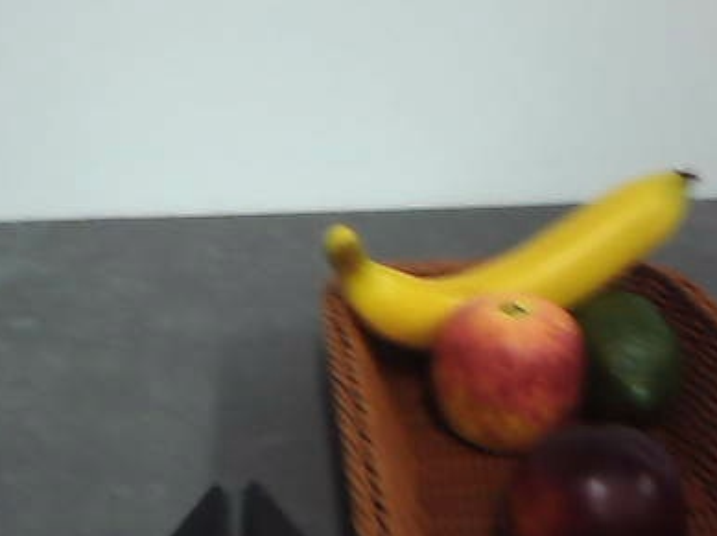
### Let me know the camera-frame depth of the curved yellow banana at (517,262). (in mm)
around 441 millimeters

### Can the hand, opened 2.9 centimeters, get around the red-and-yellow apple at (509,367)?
no

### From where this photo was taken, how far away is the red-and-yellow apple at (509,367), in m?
around 0.369 meters

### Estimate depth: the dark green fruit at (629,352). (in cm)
around 39.2 centimeters

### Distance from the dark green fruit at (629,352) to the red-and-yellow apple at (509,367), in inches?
around 2.6 inches

